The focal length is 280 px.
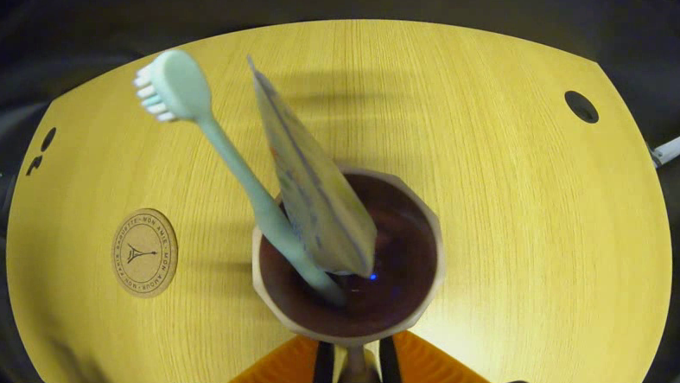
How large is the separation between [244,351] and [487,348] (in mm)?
186

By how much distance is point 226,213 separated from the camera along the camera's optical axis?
0.213 m

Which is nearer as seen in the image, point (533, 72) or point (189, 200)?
point (189, 200)

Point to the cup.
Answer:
[405, 271]

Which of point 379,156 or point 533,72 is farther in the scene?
point 533,72

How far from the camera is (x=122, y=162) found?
9.78 inches

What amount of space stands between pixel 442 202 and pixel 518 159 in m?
0.094

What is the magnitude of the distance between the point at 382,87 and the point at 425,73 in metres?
0.053

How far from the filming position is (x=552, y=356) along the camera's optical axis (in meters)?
0.142

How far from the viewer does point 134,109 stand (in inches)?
10.95

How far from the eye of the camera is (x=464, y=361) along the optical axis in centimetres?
15.4

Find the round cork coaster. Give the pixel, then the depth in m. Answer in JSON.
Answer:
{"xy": [144, 252], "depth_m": 0.205}

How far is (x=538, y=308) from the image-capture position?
0.534 feet

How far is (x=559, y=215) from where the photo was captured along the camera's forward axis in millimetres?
190

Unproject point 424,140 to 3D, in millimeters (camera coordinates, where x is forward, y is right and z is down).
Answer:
(225, 72, -50)

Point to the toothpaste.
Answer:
[312,186]

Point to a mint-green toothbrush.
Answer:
[261, 201]

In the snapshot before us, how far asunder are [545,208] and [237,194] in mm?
266

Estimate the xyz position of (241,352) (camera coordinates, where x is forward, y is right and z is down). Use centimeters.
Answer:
(16.8, -7.7, 13.8)

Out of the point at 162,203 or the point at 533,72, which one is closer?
the point at 162,203

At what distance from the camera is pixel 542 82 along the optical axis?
0.247m

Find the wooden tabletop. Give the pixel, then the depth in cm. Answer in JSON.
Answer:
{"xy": [533, 230], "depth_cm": 18.8}
